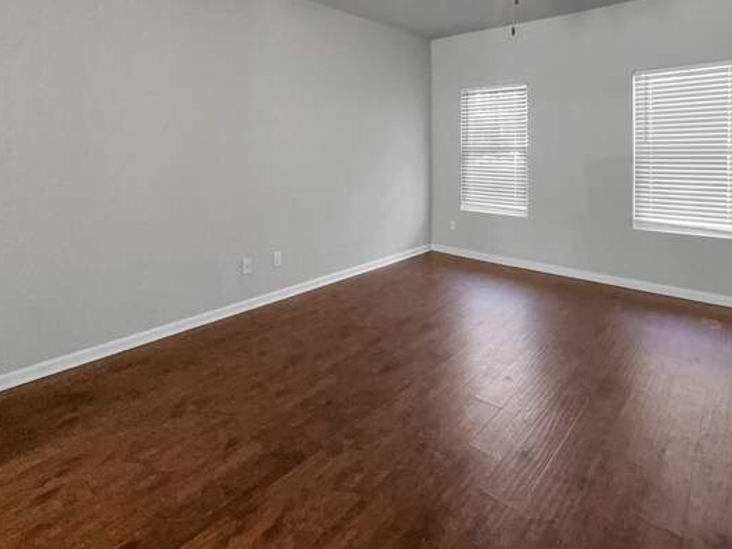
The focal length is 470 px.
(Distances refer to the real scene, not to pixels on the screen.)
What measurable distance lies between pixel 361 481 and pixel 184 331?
2.21 metres

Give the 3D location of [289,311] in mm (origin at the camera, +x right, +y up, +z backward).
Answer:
(-638, -312, -4038)

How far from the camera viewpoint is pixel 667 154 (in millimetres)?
4048

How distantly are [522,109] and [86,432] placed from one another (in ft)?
15.7

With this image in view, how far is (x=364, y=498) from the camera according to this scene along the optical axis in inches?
73.3

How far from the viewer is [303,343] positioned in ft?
11.1

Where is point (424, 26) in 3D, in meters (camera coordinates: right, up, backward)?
(0.64, 2.72, -4.99)

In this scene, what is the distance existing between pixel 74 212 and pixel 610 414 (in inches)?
131

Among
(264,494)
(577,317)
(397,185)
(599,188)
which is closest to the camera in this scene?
(264,494)

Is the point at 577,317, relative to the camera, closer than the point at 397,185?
Yes

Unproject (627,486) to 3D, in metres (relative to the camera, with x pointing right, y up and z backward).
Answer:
(1.05, -0.85, -1.86)

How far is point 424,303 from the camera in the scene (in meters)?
4.13

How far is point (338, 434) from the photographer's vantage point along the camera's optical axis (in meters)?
2.29

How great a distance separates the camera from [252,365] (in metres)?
3.06

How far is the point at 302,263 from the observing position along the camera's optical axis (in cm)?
452

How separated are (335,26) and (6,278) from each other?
3.40 m

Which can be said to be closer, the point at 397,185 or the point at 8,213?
the point at 8,213

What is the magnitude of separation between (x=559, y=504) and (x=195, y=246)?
298 centimetres

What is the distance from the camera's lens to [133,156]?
323 cm

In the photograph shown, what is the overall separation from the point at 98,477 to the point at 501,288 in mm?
3522

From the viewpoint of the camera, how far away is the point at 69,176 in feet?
9.71

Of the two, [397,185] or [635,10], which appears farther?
[397,185]

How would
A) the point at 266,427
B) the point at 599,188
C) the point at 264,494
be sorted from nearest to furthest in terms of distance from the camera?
1. the point at 264,494
2. the point at 266,427
3. the point at 599,188
